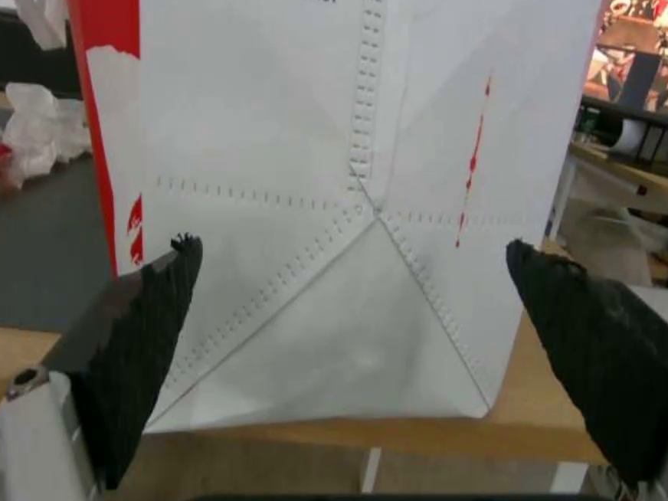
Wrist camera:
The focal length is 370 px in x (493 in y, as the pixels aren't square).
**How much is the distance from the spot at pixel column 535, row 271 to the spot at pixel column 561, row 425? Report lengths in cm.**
Looks like 16.4 cm.

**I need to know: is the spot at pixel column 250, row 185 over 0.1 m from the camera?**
yes

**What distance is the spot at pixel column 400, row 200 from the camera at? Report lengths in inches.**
It's about 6.7 in away.

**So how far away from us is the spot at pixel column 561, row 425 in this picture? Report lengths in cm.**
Its depth is about 23.3 cm.

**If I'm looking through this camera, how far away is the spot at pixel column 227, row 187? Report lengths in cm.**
Looks like 15.9 cm.

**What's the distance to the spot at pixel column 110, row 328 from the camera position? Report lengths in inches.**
Around 3.1 in.

